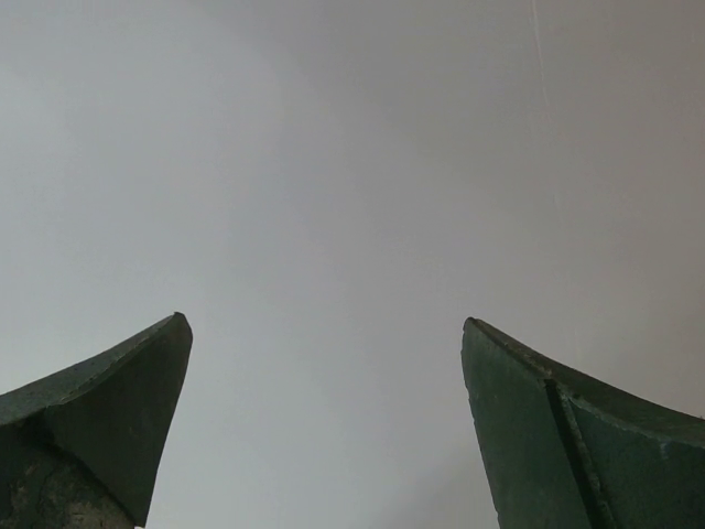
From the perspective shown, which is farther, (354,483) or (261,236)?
(354,483)

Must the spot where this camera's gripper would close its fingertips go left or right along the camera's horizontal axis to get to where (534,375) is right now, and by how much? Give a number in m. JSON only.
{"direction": "right", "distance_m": 0.047}

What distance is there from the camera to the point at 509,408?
11.2 cm

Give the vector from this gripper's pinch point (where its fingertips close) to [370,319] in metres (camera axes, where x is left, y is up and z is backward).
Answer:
(-0.025, -0.029, -0.270)

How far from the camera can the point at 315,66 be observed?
0.382 meters

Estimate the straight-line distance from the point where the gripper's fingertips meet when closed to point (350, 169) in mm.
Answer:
265

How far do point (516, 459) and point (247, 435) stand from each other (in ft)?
1.267

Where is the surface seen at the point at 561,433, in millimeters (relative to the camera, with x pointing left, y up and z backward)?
(-38, -31, -89)

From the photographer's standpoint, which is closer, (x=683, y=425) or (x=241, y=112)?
(x=683, y=425)

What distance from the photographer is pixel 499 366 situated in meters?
0.118

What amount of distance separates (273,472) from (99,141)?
1.128 feet

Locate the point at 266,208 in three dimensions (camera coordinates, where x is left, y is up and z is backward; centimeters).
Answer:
(7.5, 4.8, -40.6)

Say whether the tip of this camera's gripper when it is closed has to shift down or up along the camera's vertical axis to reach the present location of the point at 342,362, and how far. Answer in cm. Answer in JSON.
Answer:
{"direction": "down", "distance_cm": 6.9}

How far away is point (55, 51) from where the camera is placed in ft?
1.281

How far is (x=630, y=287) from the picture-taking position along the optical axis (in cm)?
40.1

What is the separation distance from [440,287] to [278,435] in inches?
8.14

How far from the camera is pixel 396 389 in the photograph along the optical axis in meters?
0.431

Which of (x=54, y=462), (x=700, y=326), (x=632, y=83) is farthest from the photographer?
(x=700, y=326)

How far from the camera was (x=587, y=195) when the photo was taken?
38.9 centimetres

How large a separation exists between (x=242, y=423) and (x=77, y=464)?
0.389 meters

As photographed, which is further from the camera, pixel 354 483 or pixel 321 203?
pixel 354 483

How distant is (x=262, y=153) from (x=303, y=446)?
0.272 metres

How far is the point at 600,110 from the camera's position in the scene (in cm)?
37.6

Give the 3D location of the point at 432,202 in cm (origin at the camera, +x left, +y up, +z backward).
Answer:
(-6.5, 5.1, -39.7)

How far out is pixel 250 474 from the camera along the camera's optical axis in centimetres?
45.6

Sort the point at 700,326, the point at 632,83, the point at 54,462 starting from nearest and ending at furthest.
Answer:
the point at 54,462 < the point at 632,83 < the point at 700,326

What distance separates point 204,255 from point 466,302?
23.2 cm
